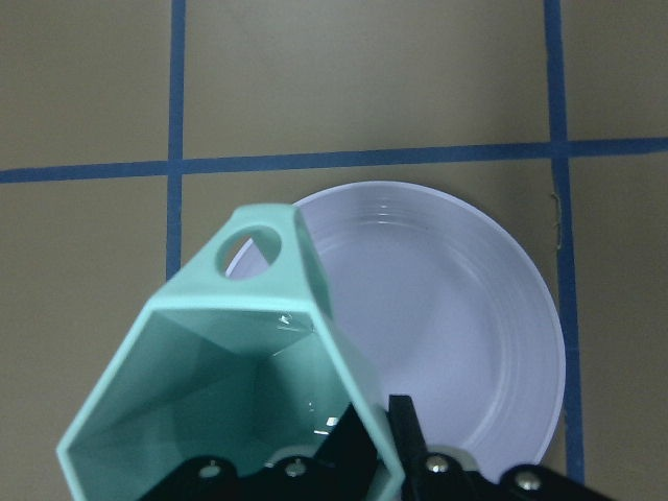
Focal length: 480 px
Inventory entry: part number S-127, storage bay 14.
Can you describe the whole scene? The view looks down on a tan surface crossed by dark blue lines, with a round white plate resting on it. A hollow, pale green object with flat sides is in front of the plate and covers part of it. Black gripper parts with metal screws reach in from the bottom edge.
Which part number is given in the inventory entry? The part number is S-127.
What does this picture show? A pale green, angular cup-like object with a round hole in its side is held by a black gripper above a white plate on a tan surface with dark blue lines.
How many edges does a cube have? Twelve edges
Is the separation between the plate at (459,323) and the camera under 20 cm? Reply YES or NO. NO.
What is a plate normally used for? A plate is normally used for serving or holding food.
